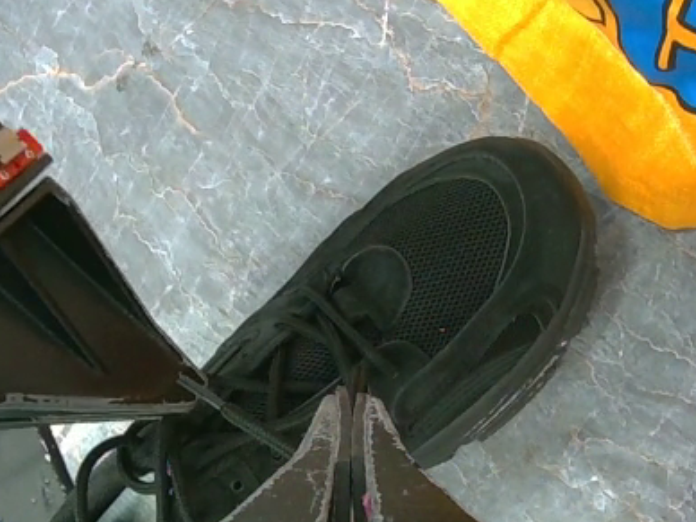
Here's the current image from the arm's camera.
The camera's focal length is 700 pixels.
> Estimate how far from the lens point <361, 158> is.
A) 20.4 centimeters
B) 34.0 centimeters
B
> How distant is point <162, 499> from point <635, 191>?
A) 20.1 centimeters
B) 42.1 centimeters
A
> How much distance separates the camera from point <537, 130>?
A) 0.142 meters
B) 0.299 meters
B
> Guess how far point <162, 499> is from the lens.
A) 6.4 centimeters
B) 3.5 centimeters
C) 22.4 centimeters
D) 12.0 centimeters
C
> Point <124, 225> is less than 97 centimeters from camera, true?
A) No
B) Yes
B
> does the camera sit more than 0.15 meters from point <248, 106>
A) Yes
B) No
A
